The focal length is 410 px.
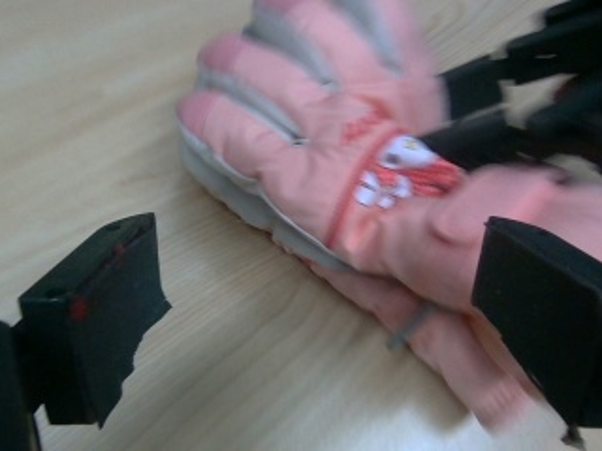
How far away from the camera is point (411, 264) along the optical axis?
146 millimetres

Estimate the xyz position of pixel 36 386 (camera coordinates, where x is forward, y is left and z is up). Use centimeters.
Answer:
(6.7, 4.5, -2.8)

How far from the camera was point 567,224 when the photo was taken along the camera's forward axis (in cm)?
12.1

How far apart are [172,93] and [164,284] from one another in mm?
116

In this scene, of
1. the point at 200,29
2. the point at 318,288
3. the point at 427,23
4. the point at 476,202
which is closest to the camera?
the point at 476,202

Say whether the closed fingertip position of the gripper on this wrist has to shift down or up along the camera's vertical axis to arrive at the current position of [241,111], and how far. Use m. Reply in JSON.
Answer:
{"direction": "up", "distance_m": 0.053}

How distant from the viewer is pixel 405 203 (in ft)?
0.500

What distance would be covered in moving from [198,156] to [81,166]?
7.0 centimetres

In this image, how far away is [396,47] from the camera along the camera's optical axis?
16.7 centimetres

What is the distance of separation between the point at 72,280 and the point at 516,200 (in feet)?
0.419

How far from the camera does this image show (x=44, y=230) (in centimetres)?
17.7

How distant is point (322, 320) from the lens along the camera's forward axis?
0.186 m

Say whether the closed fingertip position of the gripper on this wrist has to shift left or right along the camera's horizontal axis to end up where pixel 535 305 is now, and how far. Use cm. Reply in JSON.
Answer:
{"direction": "right", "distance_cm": 4.1}

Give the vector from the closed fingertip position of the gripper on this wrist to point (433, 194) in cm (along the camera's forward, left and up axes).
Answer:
(4.1, -4.5, 1.9)

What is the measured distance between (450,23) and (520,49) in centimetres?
16.2

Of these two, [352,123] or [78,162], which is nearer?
[352,123]

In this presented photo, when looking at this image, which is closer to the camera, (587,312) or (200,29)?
(587,312)

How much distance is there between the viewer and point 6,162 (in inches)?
7.41

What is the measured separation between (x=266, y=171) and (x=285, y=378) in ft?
0.283

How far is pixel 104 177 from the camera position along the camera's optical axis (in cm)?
19.6

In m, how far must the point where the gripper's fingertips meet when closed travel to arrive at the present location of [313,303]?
0.080

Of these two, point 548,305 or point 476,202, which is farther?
point 476,202

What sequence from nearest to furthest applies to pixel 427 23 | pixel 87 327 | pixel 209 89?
pixel 87 327 → pixel 209 89 → pixel 427 23

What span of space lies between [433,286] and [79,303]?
4.44 inches

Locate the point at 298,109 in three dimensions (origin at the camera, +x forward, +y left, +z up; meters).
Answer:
(0.158, 0.001, 0.045)

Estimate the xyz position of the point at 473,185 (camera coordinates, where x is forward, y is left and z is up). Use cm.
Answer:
(14.9, -6.1, 1.4)

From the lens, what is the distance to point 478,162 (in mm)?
167
